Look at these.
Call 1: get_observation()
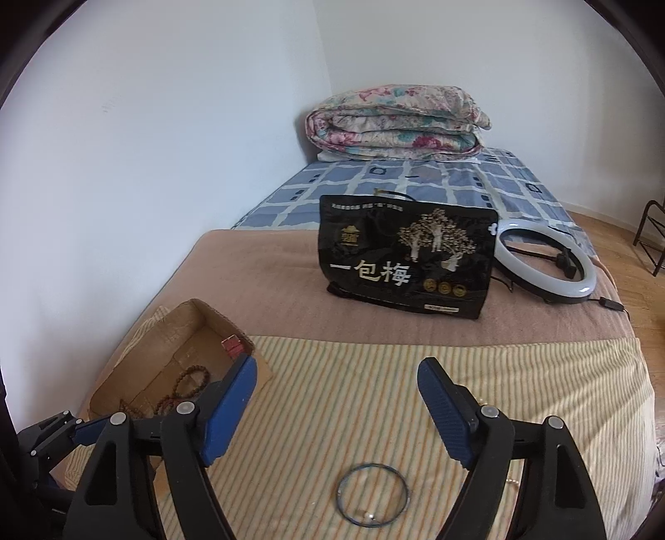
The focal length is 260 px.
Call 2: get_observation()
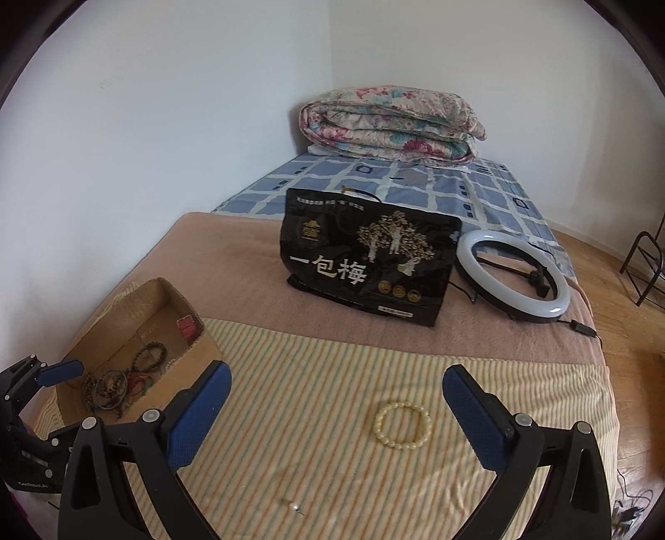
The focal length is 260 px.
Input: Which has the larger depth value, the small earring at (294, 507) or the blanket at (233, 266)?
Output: the blanket
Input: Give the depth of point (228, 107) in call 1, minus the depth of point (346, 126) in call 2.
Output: -30.6 centimetres
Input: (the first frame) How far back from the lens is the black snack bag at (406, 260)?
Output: approx. 32.3 centimetres
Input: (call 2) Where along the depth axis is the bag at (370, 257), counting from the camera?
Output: approx. 32.4 centimetres
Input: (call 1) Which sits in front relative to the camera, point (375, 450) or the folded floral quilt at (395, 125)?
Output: point (375, 450)
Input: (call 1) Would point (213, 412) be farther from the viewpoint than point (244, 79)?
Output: no
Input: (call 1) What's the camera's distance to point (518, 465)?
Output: approx. 16.3 centimetres
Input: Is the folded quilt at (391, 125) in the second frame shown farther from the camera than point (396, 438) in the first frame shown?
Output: yes
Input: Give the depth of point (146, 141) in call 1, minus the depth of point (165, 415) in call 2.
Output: 31.8 centimetres
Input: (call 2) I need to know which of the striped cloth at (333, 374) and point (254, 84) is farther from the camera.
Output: point (254, 84)
